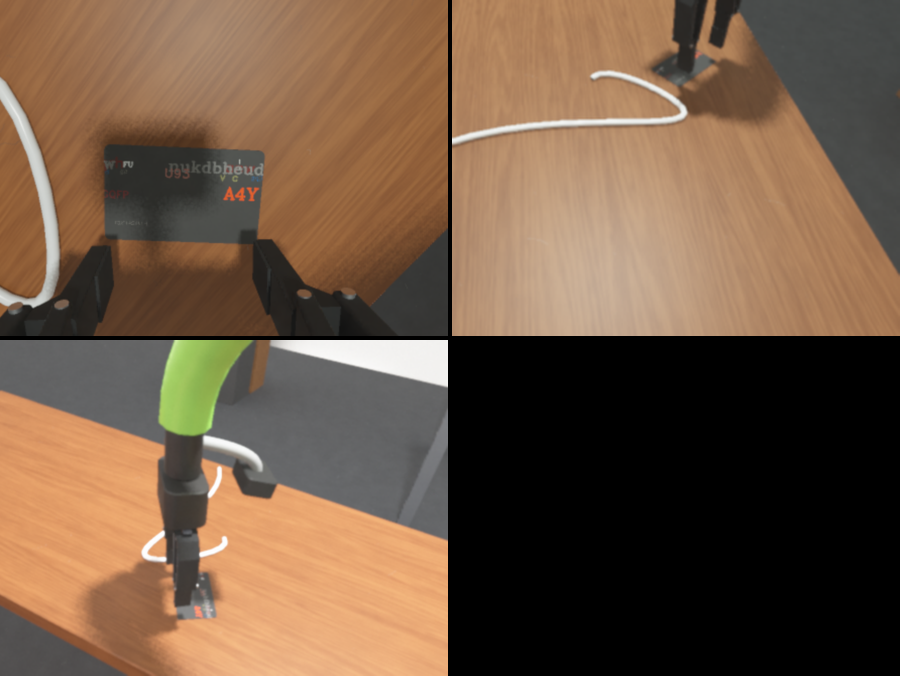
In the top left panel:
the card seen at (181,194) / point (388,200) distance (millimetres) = 116
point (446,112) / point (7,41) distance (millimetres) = 229
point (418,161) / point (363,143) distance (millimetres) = 33
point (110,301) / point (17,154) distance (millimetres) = 99
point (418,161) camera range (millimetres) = 199
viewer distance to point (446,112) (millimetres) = 195
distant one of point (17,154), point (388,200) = point (388,200)
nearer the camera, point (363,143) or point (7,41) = point (7,41)
